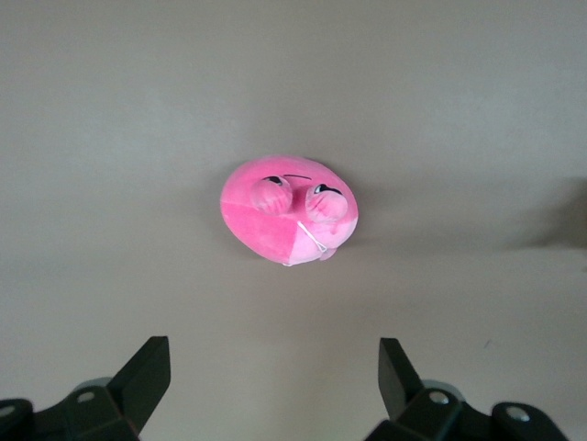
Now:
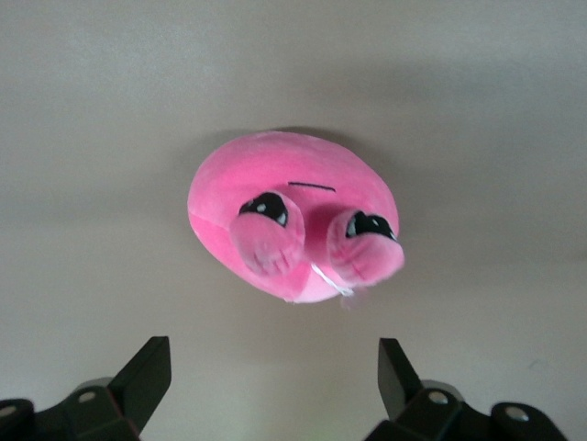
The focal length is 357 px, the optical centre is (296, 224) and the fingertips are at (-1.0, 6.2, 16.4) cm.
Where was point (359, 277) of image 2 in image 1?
[321, 213]
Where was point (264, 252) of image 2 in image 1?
[269, 196]
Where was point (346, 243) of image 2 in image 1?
[314, 196]
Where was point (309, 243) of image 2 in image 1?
[295, 206]
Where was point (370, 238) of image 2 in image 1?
[327, 192]
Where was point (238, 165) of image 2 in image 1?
[254, 168]
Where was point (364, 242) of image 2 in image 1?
[324, 194]
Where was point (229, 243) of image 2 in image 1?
[247, 214]
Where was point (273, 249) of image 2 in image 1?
[274, 194]
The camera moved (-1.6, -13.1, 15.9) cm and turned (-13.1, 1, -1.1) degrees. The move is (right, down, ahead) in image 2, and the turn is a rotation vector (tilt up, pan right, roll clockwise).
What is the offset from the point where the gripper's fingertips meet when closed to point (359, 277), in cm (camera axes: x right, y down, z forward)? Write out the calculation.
Same point in image 1: (321, 213)
Lens distortion: small
Corrected for the turn = (321, 213) rotated by (13.1, -1, 1.1) degrees = (316, 130)
Parallax in y = 130 - 277 = -147 px
Pixels from centre = 130 - 224 = -94 px
Depth = (focal length * move down - pixels from centre * move ahead) / parallax = (357 * (-13.1) - (-94) * 15.9) / (-147) = (-4676.7 - (-1494.6)) / (-147) = -3182.1 / (-147) = 21.6 cm
Right of the camera = (x - centre x) * depth / focal length = (359 - 296) * 21.6 / 357 = 3.8 cm
Down from the camera = (y - centre y) * depth / focal length = (277 - 224) * 21.6 / 357 = 3.2 cm
Offset = (right, down, depth) - fingertips = (3.8, 3.2, 21.6) - (-1.0, 6.2, 16.4) = (4.8, -3.0, 5.2) cm
Would the fingertips close on that exact spot? no
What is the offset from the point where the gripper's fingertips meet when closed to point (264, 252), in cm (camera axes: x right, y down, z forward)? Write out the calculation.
Same point in image 1: (269, 196)
Lens distortion: small
Corrected for the turn = (269, 196) rotated by (13.1, -1, 1.1) degrees = (263, 110)
Parallax in y = 110 - 252 = -142 px
Pixels from centre = 110 - 224 = -114 px
Depth = (focal length * move down - pixels from centre * move ahead) / parallax = (357 * (-13.1) - (-114) * 15.9) / (-142) = (-4676.7 - (-1812.6)) / (-142) = -2864.1 / (-142) = 20.2 cm
Right of the camera = (x - centre x) * depth / focal length = (264 - 296) * 20.2 / 357 = -1.8 cm
Down from the camera = (y - centre y) * depth / focal length = (252 - 224) * 20.2 / 357 = 1.6 cm
Offset = (right, down, depth) - fingertips = (-1.8, 1.6, 20.2) - (-1.0, 6.2, 16.4) = (-0.8, -4.6, 3.8) cm
Would the fingertips close on that exact spot? no
